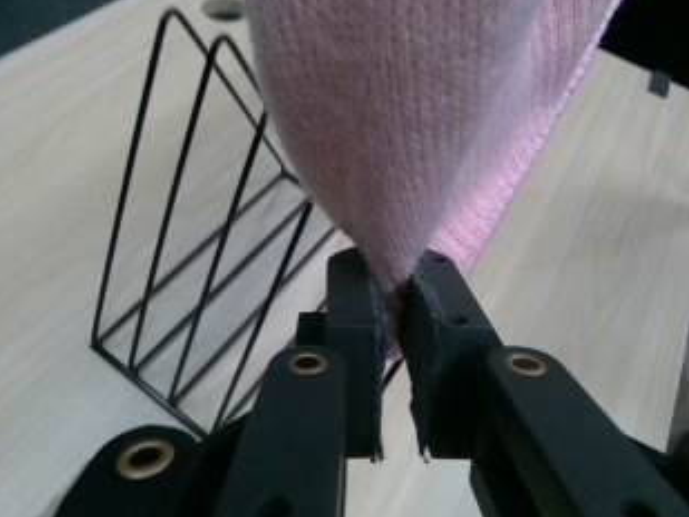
**What's the straight distance from the surface at column 364, row 177 over to the surface at column 340, row 206? Reply in plain English.**
They're about 9 mm apart.

**Between the surface at column 632, row 259 and the surface at column 505, row 288, how far is it? Reply in plain English.**
Estimated: 124 mm.

**Checking: how far is the surface at column 418, row 261 from the surface at column 65, row 38? Reply in plain English.**
About 491 mm, straight-line.

